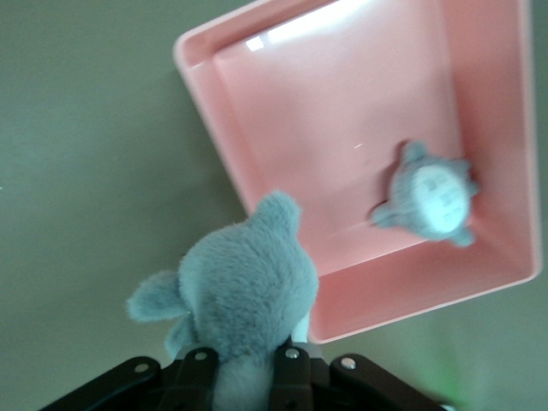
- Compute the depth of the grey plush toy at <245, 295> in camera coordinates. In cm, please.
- 11.9 centimetres.
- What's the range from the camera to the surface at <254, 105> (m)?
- 0.345 metres.
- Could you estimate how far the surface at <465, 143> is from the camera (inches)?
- 14.2 inches.
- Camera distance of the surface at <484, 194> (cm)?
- 36.3 centimetres.
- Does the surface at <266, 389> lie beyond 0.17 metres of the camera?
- No.
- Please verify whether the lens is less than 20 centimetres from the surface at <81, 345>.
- No.
